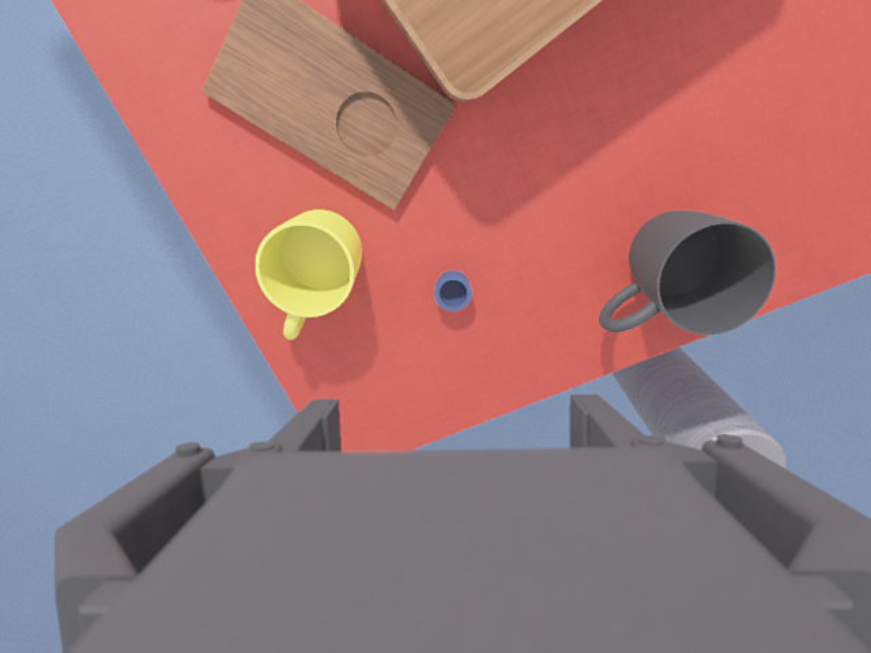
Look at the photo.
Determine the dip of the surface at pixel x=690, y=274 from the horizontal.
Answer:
0 deg.
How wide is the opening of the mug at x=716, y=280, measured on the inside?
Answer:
7.9 cm.
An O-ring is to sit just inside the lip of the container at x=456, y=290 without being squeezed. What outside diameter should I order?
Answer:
2.3 cm.
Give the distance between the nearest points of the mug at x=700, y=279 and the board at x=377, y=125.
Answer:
17.5 cm.
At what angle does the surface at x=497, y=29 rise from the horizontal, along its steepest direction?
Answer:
0 deg.
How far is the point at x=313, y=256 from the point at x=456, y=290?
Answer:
12.2 cm.
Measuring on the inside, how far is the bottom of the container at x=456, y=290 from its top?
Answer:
1.7 cm.
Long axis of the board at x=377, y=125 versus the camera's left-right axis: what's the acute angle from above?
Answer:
32 deg.
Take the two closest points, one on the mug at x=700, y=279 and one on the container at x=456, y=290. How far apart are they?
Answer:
10.3 cm.
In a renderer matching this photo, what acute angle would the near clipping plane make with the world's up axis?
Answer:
70 deg.
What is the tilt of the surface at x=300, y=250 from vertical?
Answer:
90 deg.
